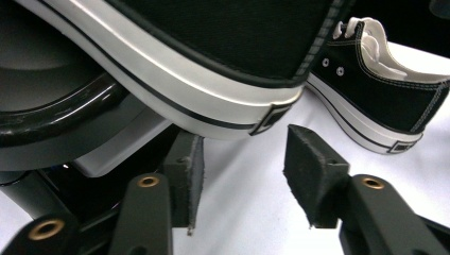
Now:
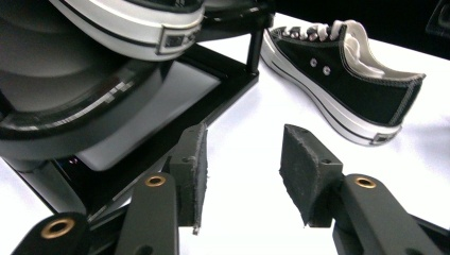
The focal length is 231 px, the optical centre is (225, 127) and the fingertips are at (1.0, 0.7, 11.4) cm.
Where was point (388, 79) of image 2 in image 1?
[412, 82]
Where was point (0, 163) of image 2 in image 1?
out of view
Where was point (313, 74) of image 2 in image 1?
[326, 76]
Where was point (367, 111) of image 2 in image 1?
[386, 116]
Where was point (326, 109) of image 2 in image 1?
[339, 114]
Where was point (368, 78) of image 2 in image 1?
[389, 80]
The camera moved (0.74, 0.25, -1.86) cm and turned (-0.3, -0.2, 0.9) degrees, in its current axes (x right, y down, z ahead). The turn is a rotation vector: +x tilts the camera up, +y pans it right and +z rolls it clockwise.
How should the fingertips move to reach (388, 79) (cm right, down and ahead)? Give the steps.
Match in image 1: (412, 82)
Lens distortion: small
Without the rotation = (412, 82) rotated by (0.3, 0.2, -0.9) degrees = (413, 78)
Shift in x = 413 - 388 = 25 px
Pixels from centre = 413 - 225 = 188 px
Depth = (focal length × move right - pixels from centre × move ahead) / shift = (231 × 0.74 - 188 × (-1.86)) / 25 = (170.94 - (-349.68)) / 25 = 520.62 / 25 = 20.8 cm
Right of the camera = (x - centre x) × depth / focal length = (388 - 225) × 20.8 / 231 = 14.7 cm
Down from the camera = (y - centre y) × depth / focal length = (79 - 127) × 20.8 / 231 = -4.3 cm
From the fingertips = (right, down, depth) - fingertips = (14.7, -4.3, 20.8) - (1.0, 0.7, 11.4) = (13.7, -5.0, 9.4) cm
Between the fingers? no
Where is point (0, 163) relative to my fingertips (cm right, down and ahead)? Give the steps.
Match in image 1: out of view, so can't triangulate
Estimated depth ≈ 20.5 cm
Right of the camera = (x - centre x) × depth / focal length = (0 - 225) × 20.5 / 231 = -20.0 cm
Down from the camera = (y - centre y) × depth / focal length = (163 - 127) × 20.5 / 231 = 3.2 cm
From the fingertips = (right, down, depth) - fingertips = (-20.0, 3.2, 20.5) - (1.0, 0.7, 11.4) = (-21.0, 2.5, 9.1) cm
Between the fingers? no
